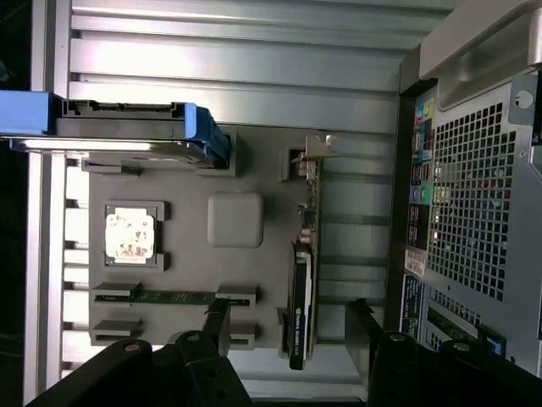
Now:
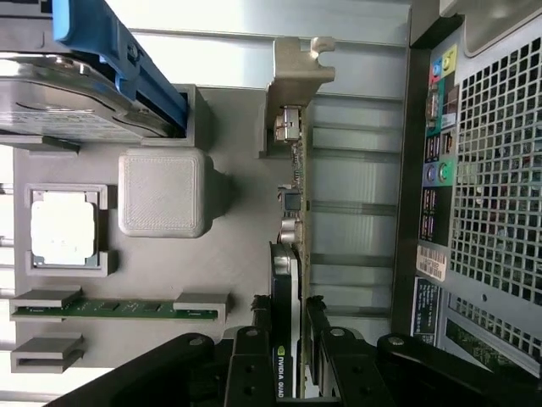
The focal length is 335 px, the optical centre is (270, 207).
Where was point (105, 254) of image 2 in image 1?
[161, 256]
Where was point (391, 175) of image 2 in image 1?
[385, 194]
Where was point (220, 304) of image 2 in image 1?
[251, 295]
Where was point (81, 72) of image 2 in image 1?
[187, 146]
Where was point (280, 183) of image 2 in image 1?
[299, 202]
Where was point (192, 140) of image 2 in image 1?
[233, 171]
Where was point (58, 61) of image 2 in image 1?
[179, 143]
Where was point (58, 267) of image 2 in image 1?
[125, 265]
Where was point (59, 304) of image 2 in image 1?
[128, 294]
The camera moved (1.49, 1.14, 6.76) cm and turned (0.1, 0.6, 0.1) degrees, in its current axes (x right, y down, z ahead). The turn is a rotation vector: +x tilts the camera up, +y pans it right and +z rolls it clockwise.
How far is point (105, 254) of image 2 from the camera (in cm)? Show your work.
In image 1: (161, 256)
Lens distortion: small
Without the rotation = (161, 256) rotated by (-0.1, -0.6, -0.1) degrees = (157, 257)
Disparity in x = 157 - 105 = 52 px
Pixels from centre = 157 - 270 = -113 px
Depth = (focal length · move right - pixels from centre · move ahead) / disparity = (335 · 1.49 - (-113) · 6.76) / 52 = (499.15 - (-763.88)) / 52 = 1263.03 / 52 = 24.3 cm
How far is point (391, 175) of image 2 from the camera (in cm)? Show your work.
In image 1: (385, 194)
Lens distortion: small
Without the rotation = (385, 194) rotated by (-0.1, -0.6, -0.1) degrees = (381, 194)
Disparity in y = 194 - 175 = 19 px
Pixels from centre = 194 - 207 = -13 px
Depth = (focal length · move down - pixels from centre · move ahead) / disparity = (335 · 1.14 - (-13) · 6.76) / 19 = (381.9 - (-87.88)) / 19 = 469.78 / 19 = 24.7 cm
